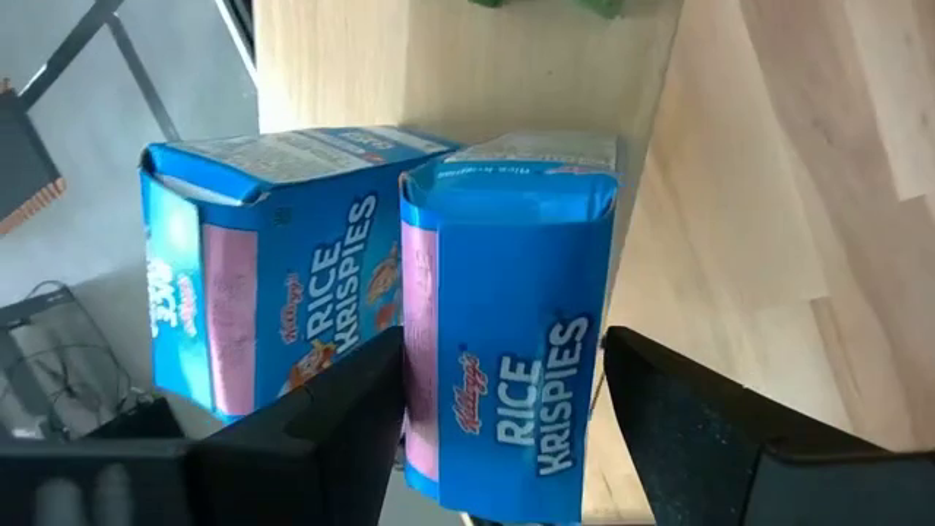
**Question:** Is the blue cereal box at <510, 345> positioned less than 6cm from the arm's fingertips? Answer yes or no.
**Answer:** yes

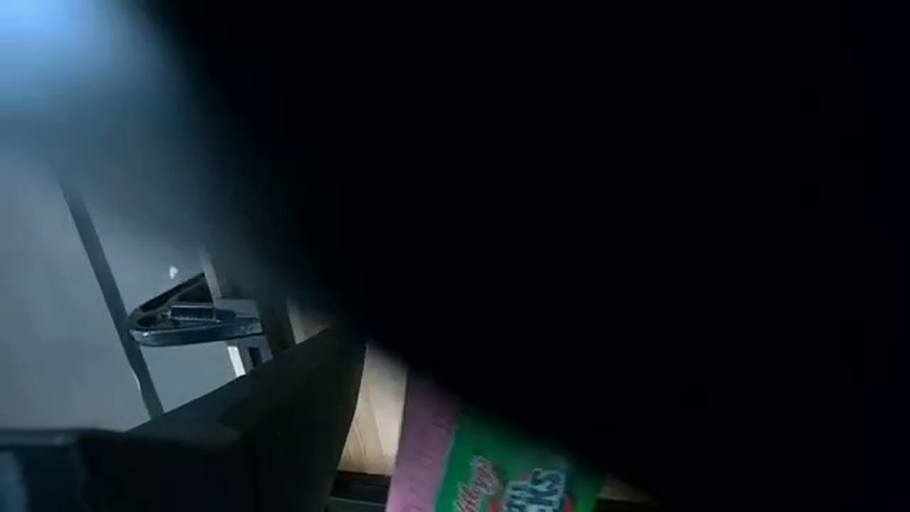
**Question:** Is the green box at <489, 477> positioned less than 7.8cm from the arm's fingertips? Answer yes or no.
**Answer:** yes

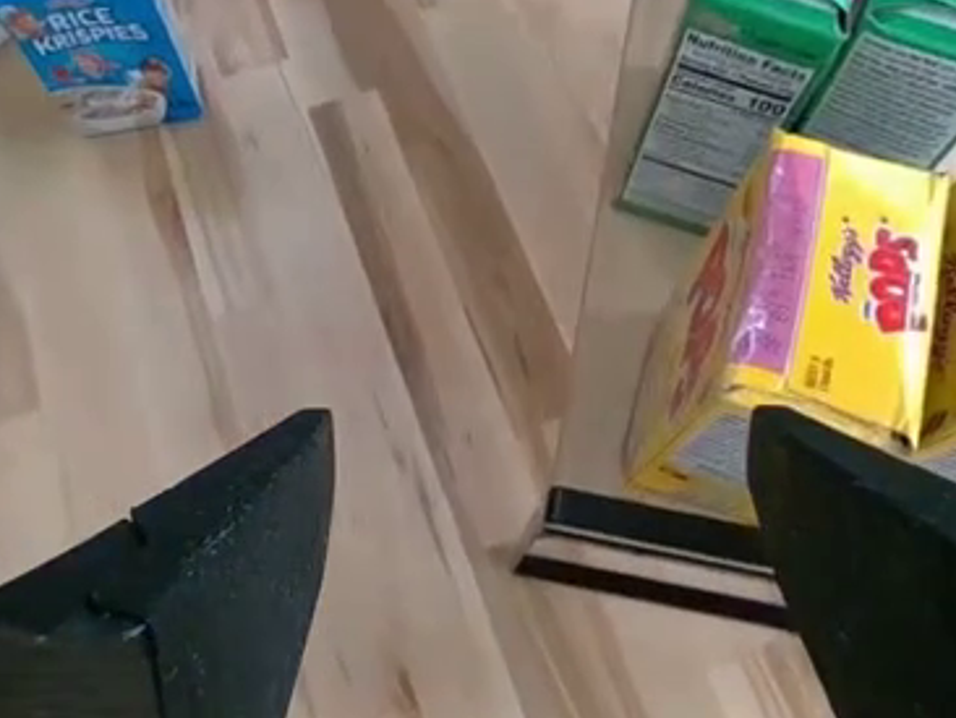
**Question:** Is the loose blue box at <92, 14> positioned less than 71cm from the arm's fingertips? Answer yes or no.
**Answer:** yes

